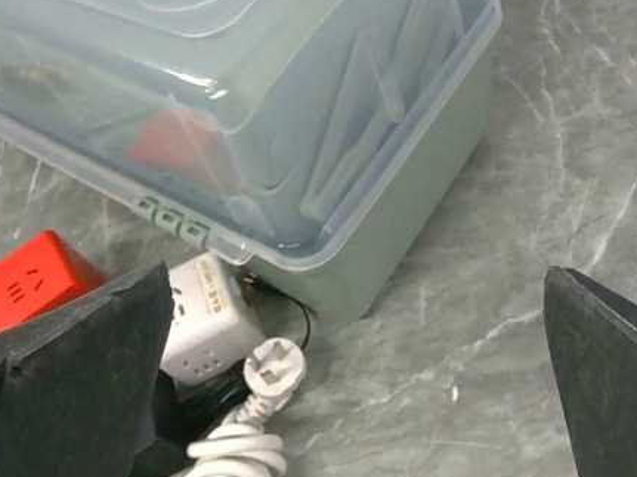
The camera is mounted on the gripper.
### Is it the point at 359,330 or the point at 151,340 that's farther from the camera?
point at 359,330

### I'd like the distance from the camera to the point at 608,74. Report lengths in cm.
46.2

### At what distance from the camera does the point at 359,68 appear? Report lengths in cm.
29.3

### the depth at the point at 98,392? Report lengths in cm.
11.9

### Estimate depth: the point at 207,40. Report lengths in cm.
26.7

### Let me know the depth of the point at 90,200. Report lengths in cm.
54.5

